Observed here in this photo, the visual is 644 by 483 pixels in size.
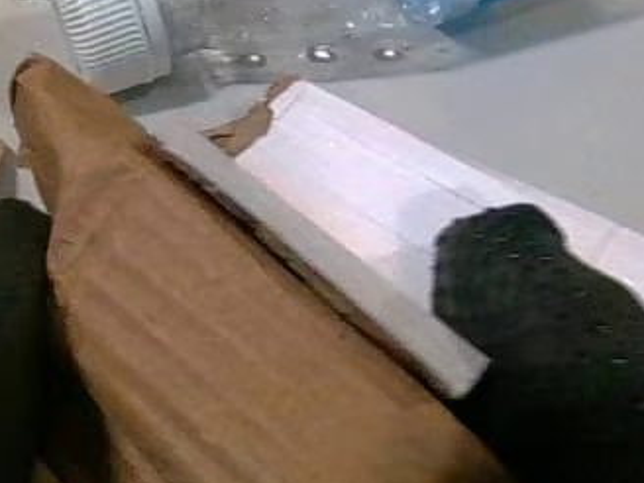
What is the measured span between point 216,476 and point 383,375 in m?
0.017

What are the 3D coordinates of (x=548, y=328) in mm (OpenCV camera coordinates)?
(20, 8, 76)

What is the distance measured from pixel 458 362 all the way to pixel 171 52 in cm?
8.0

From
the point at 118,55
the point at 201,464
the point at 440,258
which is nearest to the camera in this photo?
the point at 201,464

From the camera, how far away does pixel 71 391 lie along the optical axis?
0.080 meters

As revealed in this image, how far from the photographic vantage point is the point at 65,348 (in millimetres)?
79

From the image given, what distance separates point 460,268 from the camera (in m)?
0.090

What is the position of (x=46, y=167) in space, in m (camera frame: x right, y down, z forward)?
(-0.032, -0.009, 0.090)

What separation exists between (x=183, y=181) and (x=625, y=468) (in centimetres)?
4.8

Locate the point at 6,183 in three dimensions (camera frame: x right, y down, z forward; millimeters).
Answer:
(-49, -9, 118)

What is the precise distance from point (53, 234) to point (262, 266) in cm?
2.3

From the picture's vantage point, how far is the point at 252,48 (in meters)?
0.139

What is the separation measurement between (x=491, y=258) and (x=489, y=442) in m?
0.020

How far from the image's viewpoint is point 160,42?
0.414 feet

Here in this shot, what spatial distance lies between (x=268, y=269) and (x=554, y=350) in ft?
0.087

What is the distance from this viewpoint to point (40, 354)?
0.254ft

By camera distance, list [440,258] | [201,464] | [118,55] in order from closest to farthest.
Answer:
[201,464] → [440,258] → [118,55]

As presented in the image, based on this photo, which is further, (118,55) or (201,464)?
(118,55)

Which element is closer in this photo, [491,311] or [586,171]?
[491,311]

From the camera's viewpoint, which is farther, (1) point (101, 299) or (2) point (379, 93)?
(2) point (379, 93)

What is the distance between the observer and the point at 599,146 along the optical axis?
0.137 metres

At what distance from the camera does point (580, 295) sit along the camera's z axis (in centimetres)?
7.9

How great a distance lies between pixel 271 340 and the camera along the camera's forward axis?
0.075m
